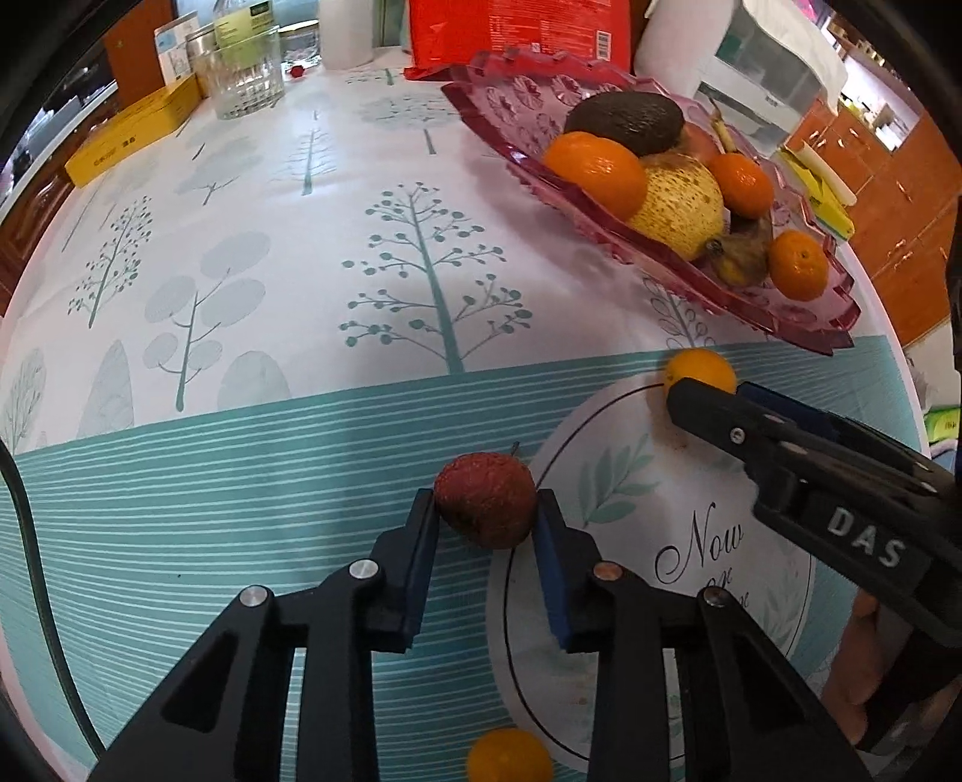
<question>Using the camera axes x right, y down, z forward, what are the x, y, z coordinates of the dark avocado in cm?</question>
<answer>(9.6, -16.2, 14.8)</answer>
